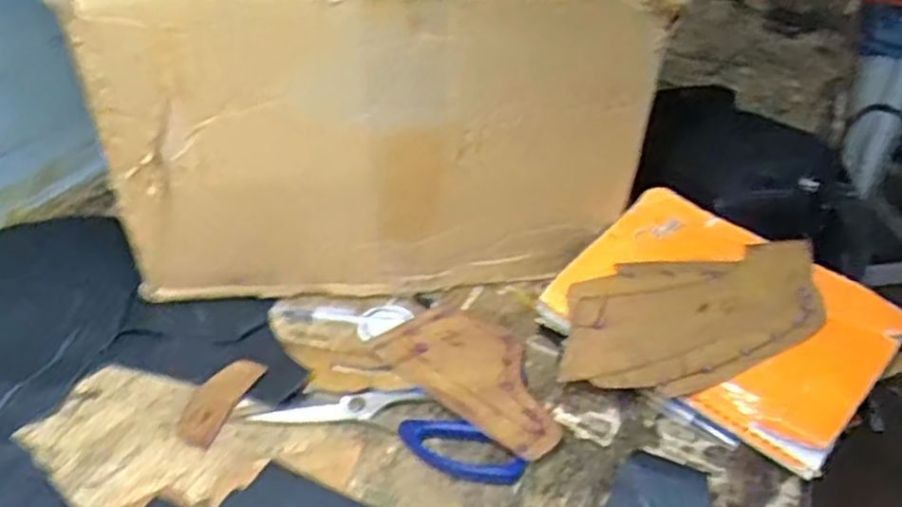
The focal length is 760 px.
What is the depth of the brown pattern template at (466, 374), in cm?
49.5
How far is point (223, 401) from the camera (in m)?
0.48
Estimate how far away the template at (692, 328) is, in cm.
49.6
